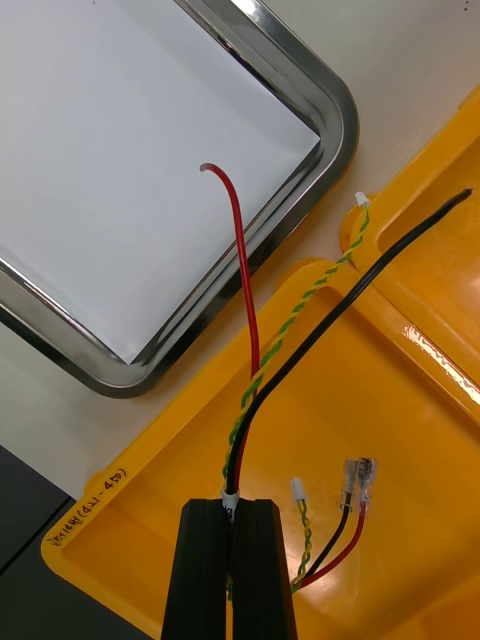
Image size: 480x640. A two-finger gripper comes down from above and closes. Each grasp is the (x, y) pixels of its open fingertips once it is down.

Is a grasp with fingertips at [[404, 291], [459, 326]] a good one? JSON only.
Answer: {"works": false, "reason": "misses"}

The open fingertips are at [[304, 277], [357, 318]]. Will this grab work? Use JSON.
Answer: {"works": true}

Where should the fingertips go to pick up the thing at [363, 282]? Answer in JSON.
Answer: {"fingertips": [[313, 275], [354, 314]]}

